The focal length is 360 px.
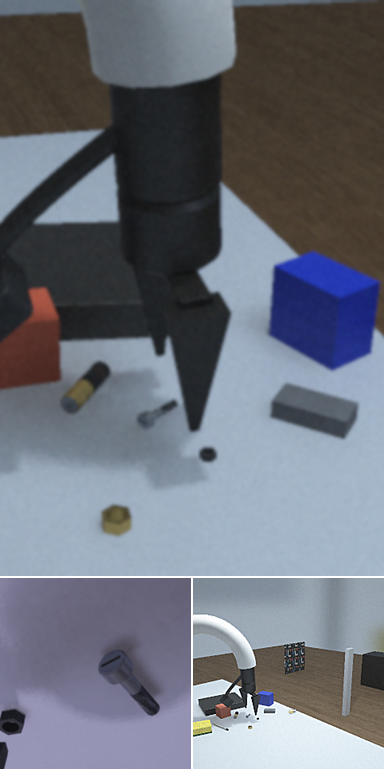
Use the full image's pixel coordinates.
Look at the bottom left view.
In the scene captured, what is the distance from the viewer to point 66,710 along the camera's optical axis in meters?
0.15

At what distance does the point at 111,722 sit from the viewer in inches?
6.17

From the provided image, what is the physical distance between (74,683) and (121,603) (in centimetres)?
3.9

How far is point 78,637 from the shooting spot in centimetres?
12.5

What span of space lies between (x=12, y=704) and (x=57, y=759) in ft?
0.14

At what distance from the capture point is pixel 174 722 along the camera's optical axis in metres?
0.16

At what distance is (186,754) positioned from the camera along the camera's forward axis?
0.17 metres

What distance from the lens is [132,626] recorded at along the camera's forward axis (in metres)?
0.12

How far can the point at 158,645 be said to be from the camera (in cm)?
12.9

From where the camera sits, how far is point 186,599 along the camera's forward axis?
4.56 inches

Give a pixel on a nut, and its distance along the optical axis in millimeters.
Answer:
(10, 725), 153 millimeters

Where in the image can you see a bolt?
(121,673)

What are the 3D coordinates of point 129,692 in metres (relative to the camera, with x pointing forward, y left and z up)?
(0.133, -0.013, -0.007)

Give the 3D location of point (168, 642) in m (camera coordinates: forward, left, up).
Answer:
(0.128, -0.026, 0.011)
